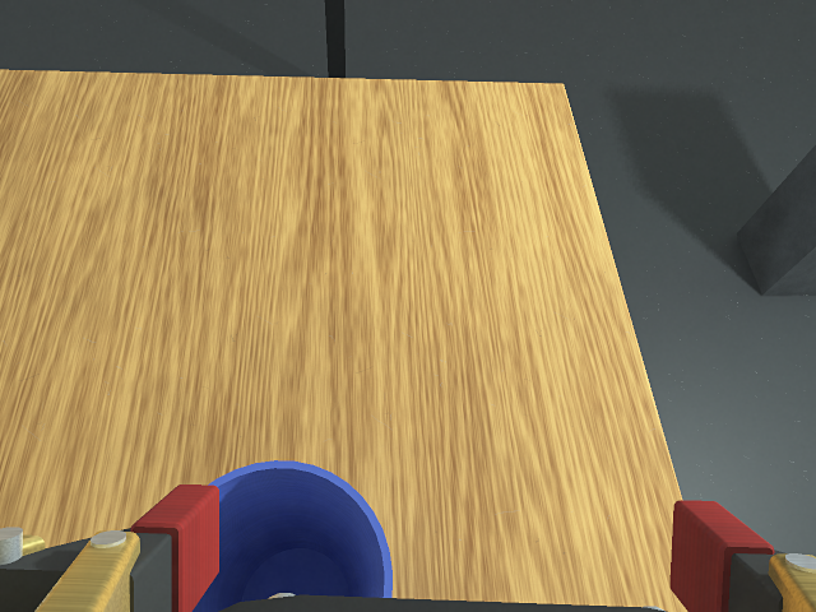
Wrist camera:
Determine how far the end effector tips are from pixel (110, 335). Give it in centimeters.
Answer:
32.5
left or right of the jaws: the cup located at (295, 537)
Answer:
left
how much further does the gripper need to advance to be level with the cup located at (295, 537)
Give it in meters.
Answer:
0.182
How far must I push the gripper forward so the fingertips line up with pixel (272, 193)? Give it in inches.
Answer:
13.1
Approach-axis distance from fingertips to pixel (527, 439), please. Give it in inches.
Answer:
9.7
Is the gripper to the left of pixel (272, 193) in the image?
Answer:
no
